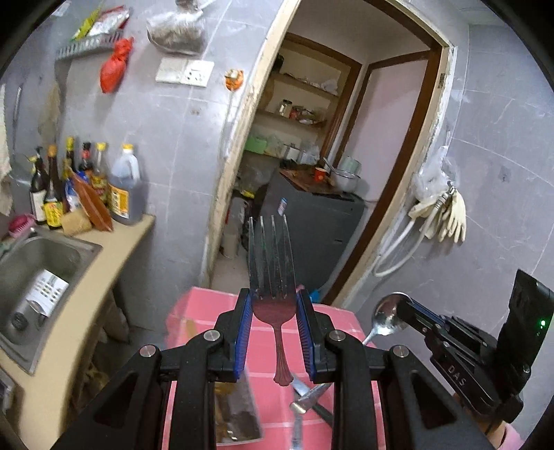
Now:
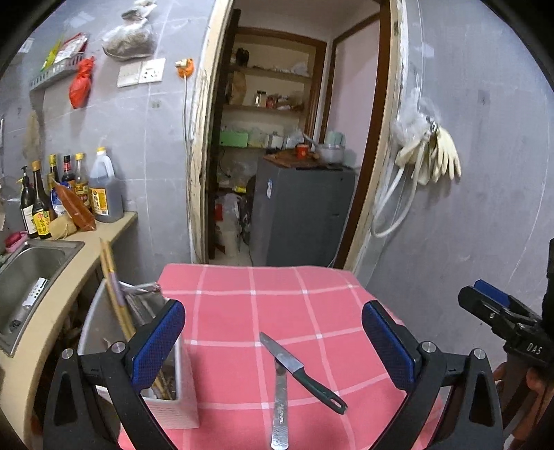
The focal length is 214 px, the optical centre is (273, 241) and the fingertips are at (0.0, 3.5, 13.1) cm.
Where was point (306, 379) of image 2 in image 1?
[318, 407]
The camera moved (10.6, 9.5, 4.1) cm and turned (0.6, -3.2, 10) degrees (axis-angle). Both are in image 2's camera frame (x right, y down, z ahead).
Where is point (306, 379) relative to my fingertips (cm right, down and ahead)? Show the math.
In image 1: (318, 407)
Lens distortion: too large to triangulate
Estimated depth ≈ 26.0 cm
Right of the camera ≈ 4.8 cm
Down from the camera ≈ 20.0 cm
From the fingertips = (right, down, depth) - fingertips = (4.8, 20.0, 26.0) - (0.0, 3.5, 13.1) = (4.8, 16.5, 12.9) cm
Between the fingers? no
